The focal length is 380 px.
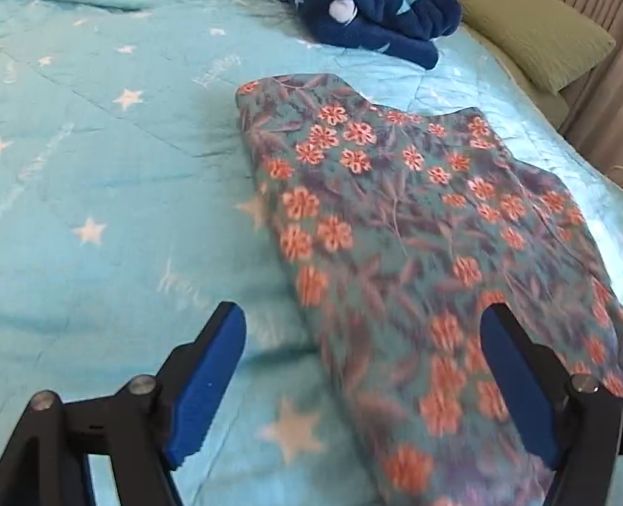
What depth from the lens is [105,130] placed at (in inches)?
9.22

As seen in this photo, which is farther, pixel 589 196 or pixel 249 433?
pixel 589 196

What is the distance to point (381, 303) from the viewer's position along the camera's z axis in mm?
174

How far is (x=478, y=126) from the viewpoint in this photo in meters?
0.293

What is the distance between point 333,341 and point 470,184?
156 mm

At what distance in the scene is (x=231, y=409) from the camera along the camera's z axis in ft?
0.509

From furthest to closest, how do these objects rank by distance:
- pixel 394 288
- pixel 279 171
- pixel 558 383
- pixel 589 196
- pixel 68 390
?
pixel 589 196
pixel 279 171
pixel 394 288
pixel 68 390
pixel 558 383

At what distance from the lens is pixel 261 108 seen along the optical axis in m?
0.235

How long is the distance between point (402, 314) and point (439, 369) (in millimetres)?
32

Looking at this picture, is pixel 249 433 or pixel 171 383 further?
pixel 249 433

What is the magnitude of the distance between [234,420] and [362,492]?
63 millimetres

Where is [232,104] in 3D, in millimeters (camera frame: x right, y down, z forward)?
(-66, -116, 277)

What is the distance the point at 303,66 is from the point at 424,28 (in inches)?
6.95

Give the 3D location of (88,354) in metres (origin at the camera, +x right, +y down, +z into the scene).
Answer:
(-0.105, 0.049, 0.149)

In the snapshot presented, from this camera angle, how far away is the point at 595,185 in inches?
17.71

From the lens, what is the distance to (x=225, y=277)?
192mm

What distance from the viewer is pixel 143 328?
0.544 feet
